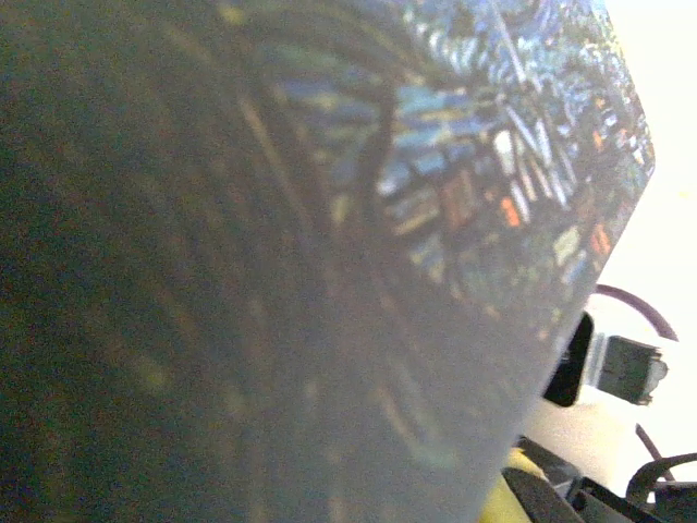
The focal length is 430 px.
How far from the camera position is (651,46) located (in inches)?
23.81

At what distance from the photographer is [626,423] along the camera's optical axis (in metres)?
0.170

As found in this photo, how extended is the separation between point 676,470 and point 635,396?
0.074 metres

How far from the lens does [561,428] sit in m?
0.177

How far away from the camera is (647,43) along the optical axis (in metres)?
0.608

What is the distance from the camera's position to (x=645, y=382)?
0.536 ft

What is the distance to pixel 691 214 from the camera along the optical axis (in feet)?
1.858

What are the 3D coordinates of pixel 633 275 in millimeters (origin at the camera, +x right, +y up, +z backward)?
(403, -17, -590)

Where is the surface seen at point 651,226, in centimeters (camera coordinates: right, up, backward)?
(42.6, 5.0, -58.6)

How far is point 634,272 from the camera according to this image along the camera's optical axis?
589mm

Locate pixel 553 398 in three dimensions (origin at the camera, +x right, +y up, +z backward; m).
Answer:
(0.086, -0.056, -0.174)

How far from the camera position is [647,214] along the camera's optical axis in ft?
1.934

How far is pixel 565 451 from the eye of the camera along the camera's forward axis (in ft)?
0.574
